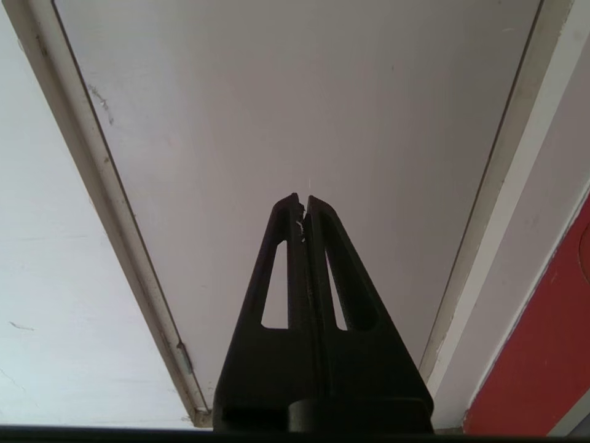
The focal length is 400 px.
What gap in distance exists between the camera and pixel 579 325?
61.8 cm

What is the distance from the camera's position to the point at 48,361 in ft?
2.647

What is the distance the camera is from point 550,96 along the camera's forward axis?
0.506 metres

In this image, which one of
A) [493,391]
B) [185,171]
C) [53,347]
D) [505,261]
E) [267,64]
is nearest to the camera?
[267,64]

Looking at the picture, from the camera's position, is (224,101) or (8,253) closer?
(224,101)

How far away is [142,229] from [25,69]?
0.278 metres

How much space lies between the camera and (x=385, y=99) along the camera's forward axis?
51.9cm

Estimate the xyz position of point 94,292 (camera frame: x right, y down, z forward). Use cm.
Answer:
(-35.5, 12.6, 67.9)

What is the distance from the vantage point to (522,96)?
52.4 cm

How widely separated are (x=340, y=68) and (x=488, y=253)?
1.278ft

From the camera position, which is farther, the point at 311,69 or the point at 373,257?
the point at 373,257

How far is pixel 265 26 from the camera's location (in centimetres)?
45.7

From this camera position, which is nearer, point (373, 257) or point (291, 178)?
point (291, 178)

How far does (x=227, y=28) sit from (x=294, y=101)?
4.63 inches

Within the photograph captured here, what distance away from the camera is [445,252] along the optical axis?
2.268 ft

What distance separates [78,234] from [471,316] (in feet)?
2.286

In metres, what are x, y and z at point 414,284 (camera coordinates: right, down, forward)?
(0.214, 0.114, 0.737)

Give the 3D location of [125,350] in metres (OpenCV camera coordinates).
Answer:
(-0.349, 0.265, 0.791)

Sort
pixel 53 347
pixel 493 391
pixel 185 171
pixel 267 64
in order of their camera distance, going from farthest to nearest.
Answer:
pixel 493 391 → pixel 53 347 → pixel 185 171 → pixel 267 64

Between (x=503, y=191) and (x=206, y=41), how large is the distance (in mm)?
463

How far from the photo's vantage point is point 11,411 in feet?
3.081

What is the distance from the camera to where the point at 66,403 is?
3.022ft

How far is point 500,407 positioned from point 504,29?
0.747 meters
